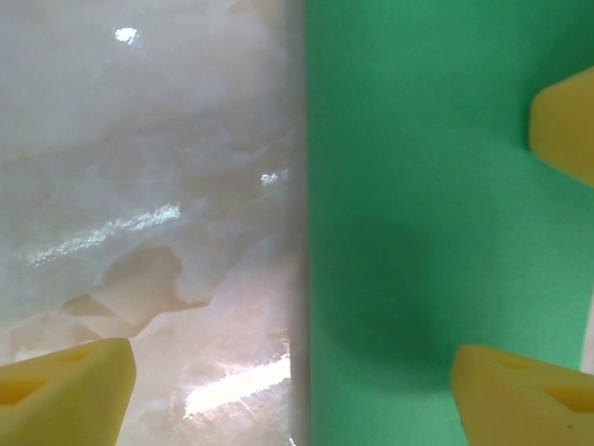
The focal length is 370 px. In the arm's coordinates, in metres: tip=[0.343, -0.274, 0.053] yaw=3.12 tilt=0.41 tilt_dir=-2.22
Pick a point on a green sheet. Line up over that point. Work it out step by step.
Green sheet: at (450, 241)
Going straight down, the gripper lands at: (267, 308)
Gap right in the picture ≈ 0.047 m
Gap up in the picture ≈ 0.028 m
Picture right, in the arm's axes = (cos(yaw), sin(yaw)) = (cos(3.12), sin(3.12)) = (-1.000, 0.022)
Picture up, in the arm's axes = (-sin(yaw), cos(yaw)) = (-0.022, -1.000)
Move = gap right · picture right + gap up · picture up = 0.047 · (-1.000, 0.022) + 0.028 · (-0.022, -1.000) = (-0.048, -0.027) m
Target = tip + move = (0.343, -0.274) + (-0.048, -0.027) = (0.295, -0.301) m
Distance to move = √((-0.048)² + (-0.027)²) = 0.055 m
Lined up already (within 0.02 m)? 0.055 ≥ 0.02, so no
